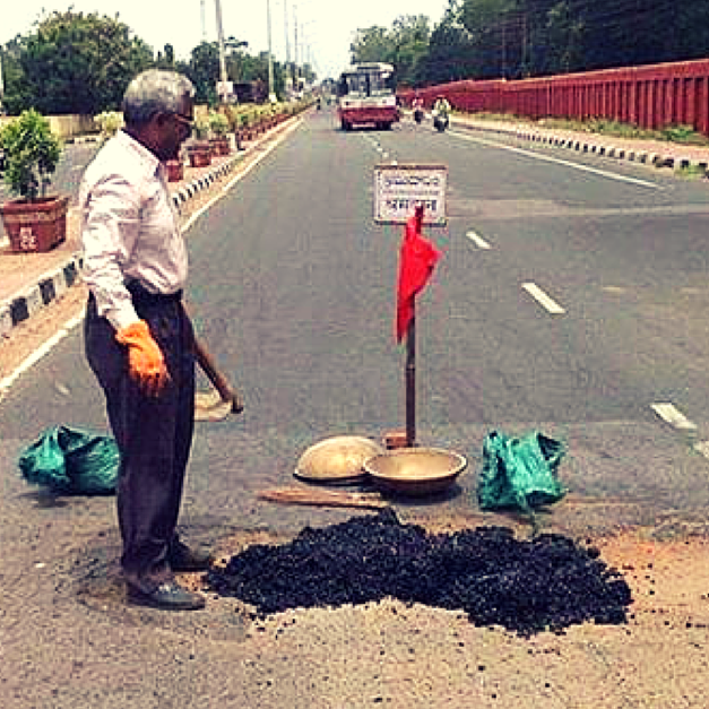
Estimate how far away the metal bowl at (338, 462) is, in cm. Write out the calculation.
Opposite edges: (304, 450), (383, 450)
Real size ≈ 35.0 cm
Apparent size = 383 − 304 = 79 px
Focal length ≈ 1290 px
Depth = focal length × real size ÷ apparent size = 1290 × 35.0 ÷ 79 = 571.5 cm
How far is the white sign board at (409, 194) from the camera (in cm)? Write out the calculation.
Opposite edges: (372, 194), (446, 194)
Real size ≈ 35.9 cm
Apparent size = 446 − 372 = 74 px
Depth = focal length × real size ÷ apparent size = 1290 × 35.9 ÷ 74 = 625.8 cm
